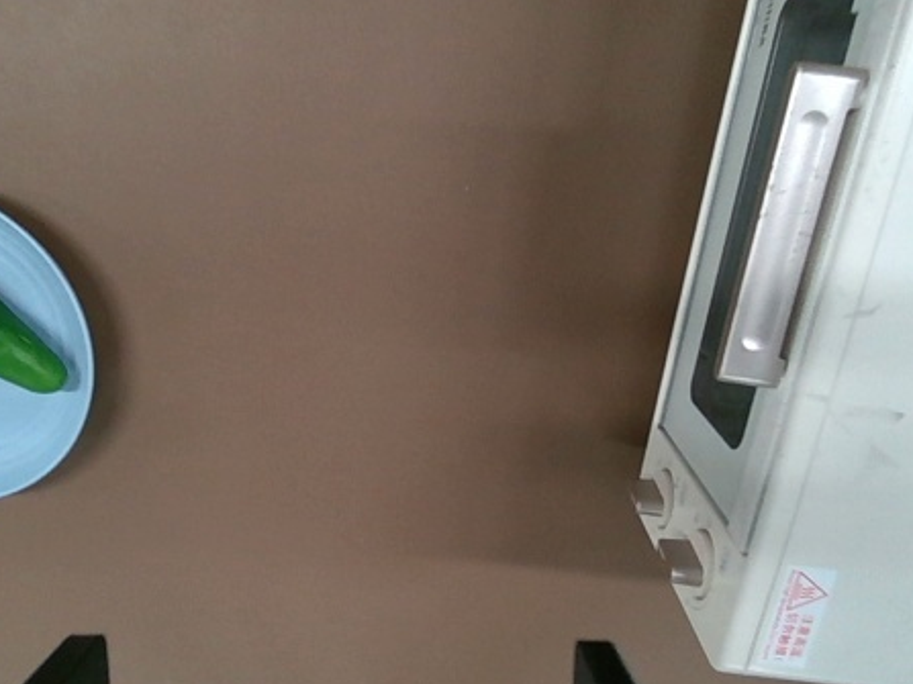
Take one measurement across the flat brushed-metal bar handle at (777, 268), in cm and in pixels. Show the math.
Actual size ~ 13.2 cm
Edges: (747, 386), (830, 68)
Size in pixels = sqrt((830 - 747)**2 + (386 - 68)**2) = 329 px
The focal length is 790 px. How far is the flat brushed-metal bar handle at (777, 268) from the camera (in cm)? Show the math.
Depth = focal length * actual size / size in pixels = 790 * 13.2 / 329 = 31.7 cm
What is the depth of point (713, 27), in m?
0.472
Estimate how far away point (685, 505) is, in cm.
44.3
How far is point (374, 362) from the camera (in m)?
0.545
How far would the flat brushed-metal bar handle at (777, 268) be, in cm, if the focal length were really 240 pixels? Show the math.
Depth = focal length * actual size / size in pixels = 240 * 13.2 / 329 = 9.6 cm
